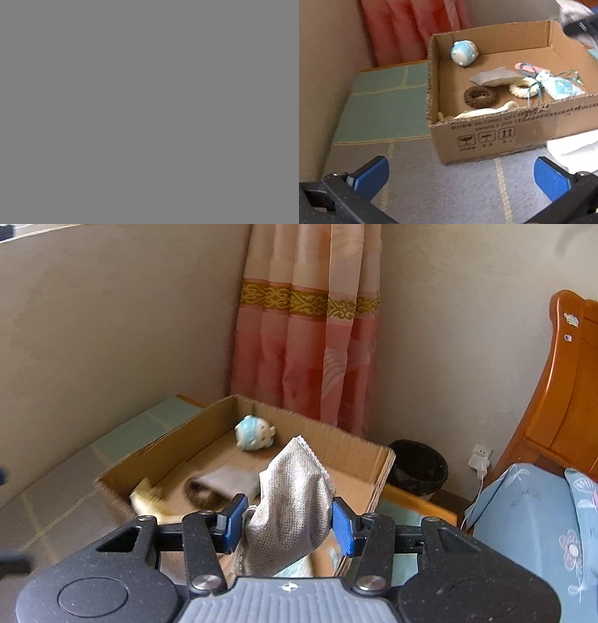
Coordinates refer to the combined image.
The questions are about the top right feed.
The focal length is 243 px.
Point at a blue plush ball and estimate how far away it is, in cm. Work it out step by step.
Position in the image: (463, 53)
Endpoints: (454, 42), (473, 61)
Apparent size = √((473 - 454)² + (61 - 42)²) = 27 px
Physical size ≈ 5.0 cm
Distance from the camera = focal length · physical size / apparent size = 243 · 5.0 / 27 = 45.0 cm
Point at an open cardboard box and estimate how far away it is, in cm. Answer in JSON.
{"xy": [526, 130], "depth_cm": 28.6}
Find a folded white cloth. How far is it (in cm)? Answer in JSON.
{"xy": [586, 147], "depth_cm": 29.3}
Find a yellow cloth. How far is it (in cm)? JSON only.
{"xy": [481, 113], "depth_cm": 28.9}
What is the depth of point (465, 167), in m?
0.30
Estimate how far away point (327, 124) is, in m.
0.37
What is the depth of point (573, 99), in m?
0.26
